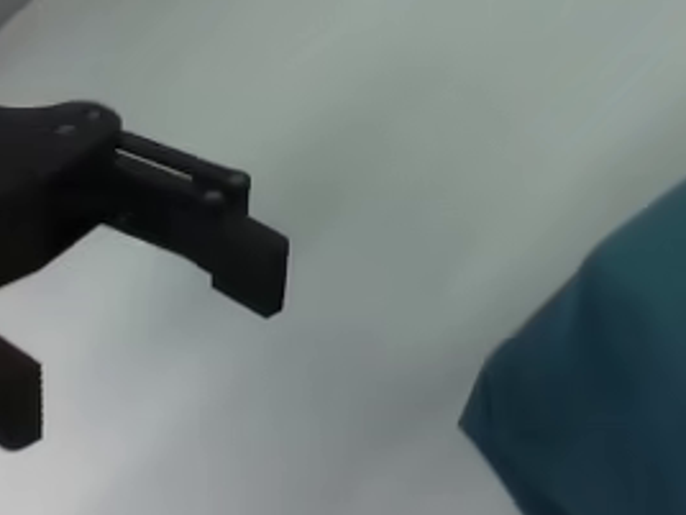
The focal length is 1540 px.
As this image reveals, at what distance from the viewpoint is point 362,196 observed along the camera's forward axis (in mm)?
510

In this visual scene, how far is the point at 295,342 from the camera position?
48.4 cm

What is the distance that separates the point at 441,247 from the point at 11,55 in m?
0.354

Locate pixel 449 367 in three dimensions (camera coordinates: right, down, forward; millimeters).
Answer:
(30, 31, 436)

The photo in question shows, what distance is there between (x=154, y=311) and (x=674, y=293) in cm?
26.5

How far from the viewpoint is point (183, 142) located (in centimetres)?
60.3

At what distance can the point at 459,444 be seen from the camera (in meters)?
0.416

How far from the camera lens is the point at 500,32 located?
20.41 inches

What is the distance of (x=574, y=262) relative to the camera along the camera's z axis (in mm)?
432

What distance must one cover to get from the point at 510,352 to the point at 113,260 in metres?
0.275

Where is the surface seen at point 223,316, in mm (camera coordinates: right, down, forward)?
(-39, 19, 516)

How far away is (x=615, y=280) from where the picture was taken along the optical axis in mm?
317

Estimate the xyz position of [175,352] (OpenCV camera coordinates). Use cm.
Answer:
(-5.6, 3.1, 52.0)

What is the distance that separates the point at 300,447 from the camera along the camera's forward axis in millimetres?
454

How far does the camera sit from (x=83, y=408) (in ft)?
1.748

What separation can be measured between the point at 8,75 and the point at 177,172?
1.239 ft

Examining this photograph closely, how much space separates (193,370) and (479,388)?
0.618ft

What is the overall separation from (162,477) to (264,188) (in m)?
0.115
